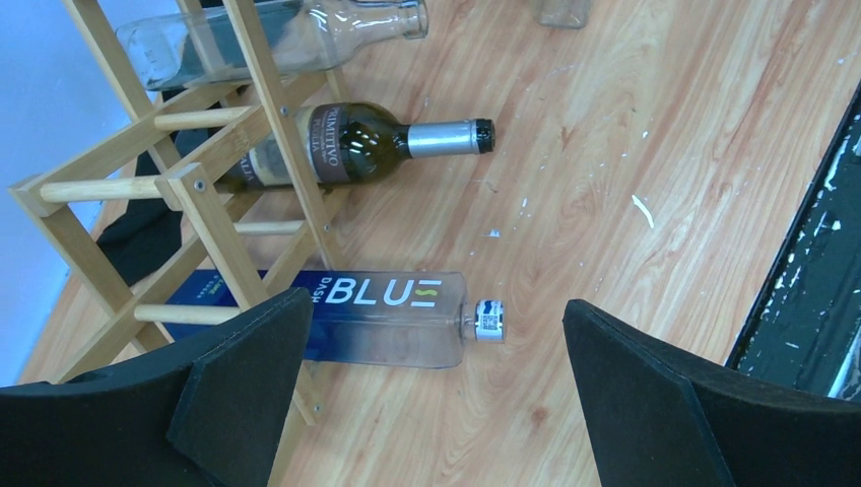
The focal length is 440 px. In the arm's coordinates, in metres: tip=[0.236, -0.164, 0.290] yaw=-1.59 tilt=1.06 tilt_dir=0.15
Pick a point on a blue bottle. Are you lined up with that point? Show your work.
Blue bottle: at (386, 304)
Going straight down, the gripper lands at: (523, 315)
Gap right in the picture ≈ -0.094 m
Gap up in the picture ≈ 0.005 m
Picture right, in the arm's axes = (cos(yaw), sin(yaw)) = (cos(-1.59), sin(-1.59)) = (-0.019, -1.000)
Picture up, in the arm's axes = (-sin(yaw), cos(yaw)) = (1.000, -0.019)
Move = gap right × picture right + gap up × picture up = -0.094 × (-0.019, -1.000) + 0.005 × (1.000, -0.019) = (0.007, 0.094) m
Target = tip + move = (0.236, -0.164) + (0.007, 0.094) = (0.243, -0.070) m
Distance to move = √(0.007² + 0.094²) = 0.094 m
Lined up (within 0.02 m)? 0.094 ≥ 0.02, so no
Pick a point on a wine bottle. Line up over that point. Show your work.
Wine bottle: at (350, 147)
Going straight down, the gripper lands at: (523, 315)
Gap right in the picture ≈ -0.126 m
Gap up in the picture ≈ 0.133 m
Picture right, in the arm's axes = (cos(yaw), sin(yaw)) = (cos(-1.59), sin(-1.59)) = (-0.019, -1.000)
Picture up, in the arm's axes = (-sin(yaw), cos(yaw)) = (1.000, -0.019)
Move = gap right × picture right + gap up × picture up = -0.126 × (-0.019, -1.000) + 0.133 × (1.000, -0.019) = (0.135, 0.123) m
Target = tip + move = (0.236, -0.164) + (0.135, 0.123) = (0.371, -0.041) m
Distance to move = √(0.135² + 0.123²) = 0.183 m
Already lined up (within 0.02 m)? 0.183 ≥ 0.02, so no
